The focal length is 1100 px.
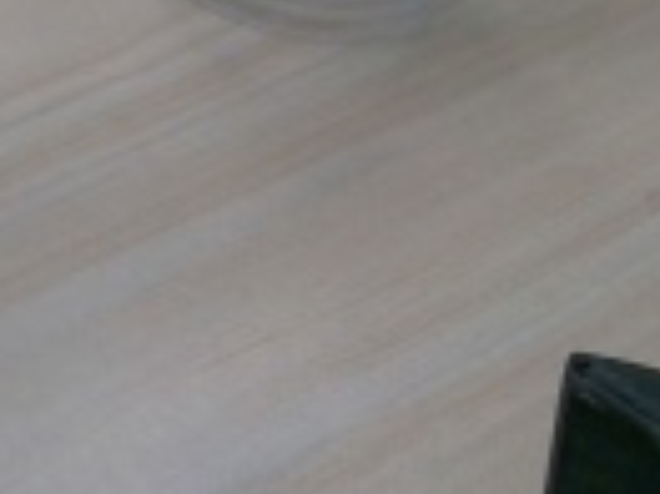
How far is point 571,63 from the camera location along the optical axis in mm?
252

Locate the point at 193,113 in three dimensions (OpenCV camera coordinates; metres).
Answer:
(-0.025, -0.024, 0.203)

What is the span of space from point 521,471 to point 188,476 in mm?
52

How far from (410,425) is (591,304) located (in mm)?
47

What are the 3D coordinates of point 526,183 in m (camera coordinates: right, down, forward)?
(0.034, -0.011, 0.221)

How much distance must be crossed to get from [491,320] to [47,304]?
0.075 meters

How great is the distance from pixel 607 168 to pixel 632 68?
0.119ft

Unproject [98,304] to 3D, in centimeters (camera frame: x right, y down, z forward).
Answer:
(-3.6, 0.9, 16.7)

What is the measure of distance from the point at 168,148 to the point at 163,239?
2.2 cm

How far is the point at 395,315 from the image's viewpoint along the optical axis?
0.188 m

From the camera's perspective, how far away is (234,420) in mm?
162

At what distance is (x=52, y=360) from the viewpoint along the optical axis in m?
0.157

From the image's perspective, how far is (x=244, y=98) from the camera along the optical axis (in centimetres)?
21.0

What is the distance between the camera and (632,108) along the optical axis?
248mm

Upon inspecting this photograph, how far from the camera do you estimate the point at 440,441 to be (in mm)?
174

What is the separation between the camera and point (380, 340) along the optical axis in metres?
0.182

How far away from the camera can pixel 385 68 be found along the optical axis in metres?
0.230
